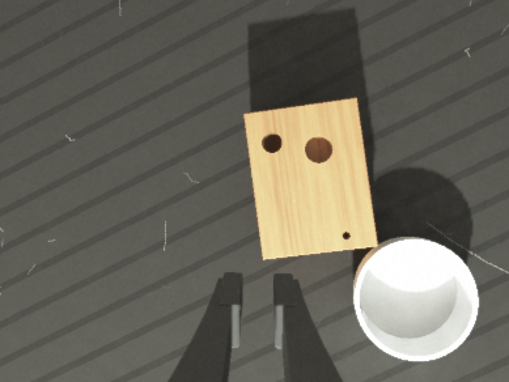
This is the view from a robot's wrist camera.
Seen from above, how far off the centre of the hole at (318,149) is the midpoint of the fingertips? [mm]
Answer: 54
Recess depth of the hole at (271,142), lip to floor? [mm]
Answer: 19
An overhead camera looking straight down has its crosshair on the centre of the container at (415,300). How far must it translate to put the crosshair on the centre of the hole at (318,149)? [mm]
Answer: 104
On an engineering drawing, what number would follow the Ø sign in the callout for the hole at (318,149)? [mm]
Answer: 16
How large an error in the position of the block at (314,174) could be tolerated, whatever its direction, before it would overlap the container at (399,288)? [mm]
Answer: 5
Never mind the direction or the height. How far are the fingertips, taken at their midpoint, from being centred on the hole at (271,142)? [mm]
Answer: 53
